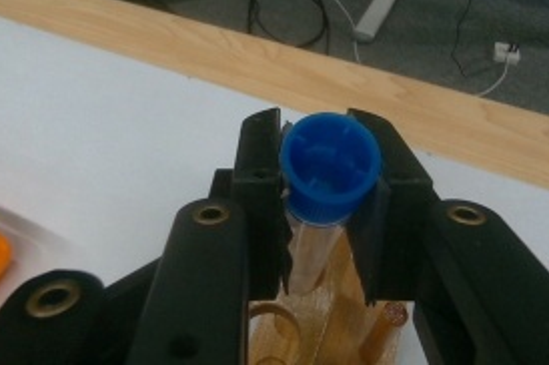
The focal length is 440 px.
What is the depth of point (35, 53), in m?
0.397
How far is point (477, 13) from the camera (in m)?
1.513
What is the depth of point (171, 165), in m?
0.307
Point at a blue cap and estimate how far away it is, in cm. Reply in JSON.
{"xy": [331, 159], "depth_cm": 8.8}
